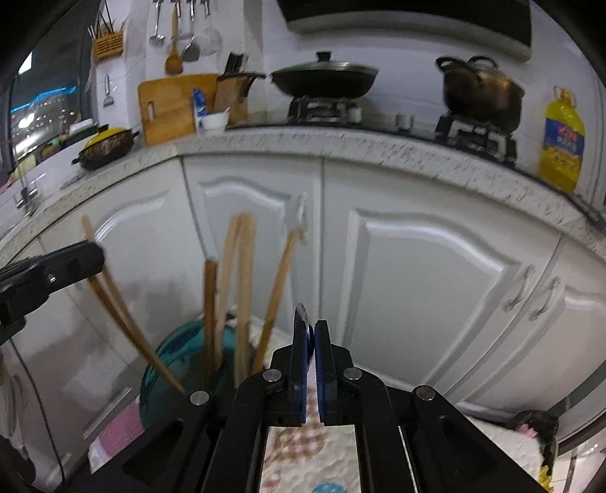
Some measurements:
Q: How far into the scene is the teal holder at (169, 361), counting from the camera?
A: 0.18m.
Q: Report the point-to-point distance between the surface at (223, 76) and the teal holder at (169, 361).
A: 0.83m.
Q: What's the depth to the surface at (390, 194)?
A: 0.35m.
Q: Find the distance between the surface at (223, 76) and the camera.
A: 0.55m.
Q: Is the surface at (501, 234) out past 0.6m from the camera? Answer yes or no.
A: No.
